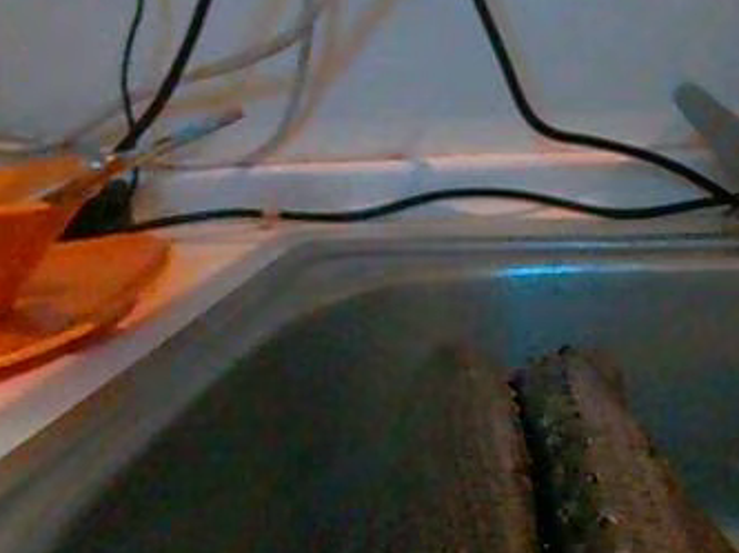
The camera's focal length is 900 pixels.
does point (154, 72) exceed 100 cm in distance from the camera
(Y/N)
N
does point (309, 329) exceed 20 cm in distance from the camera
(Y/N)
Y
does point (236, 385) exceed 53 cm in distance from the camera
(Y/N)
N
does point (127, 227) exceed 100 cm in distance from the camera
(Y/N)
N
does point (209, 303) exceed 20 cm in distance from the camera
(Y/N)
Y
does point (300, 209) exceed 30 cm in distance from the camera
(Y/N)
Y
